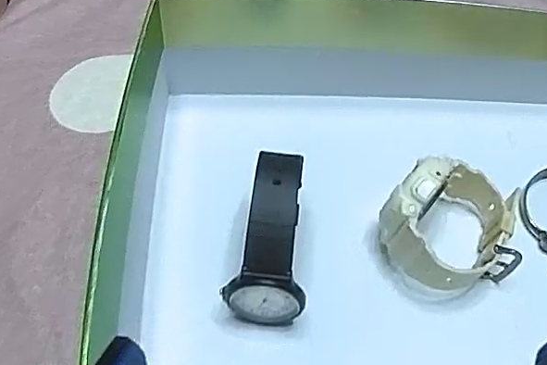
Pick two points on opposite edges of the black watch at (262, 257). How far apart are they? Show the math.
Real size ≈ 7.3 cm
Endpoints: (262, 151), (262, 325)
Apparent size = 325 − 151 = 174 px
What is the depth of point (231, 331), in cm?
23.8
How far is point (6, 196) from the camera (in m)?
0.266
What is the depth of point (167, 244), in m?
0.260
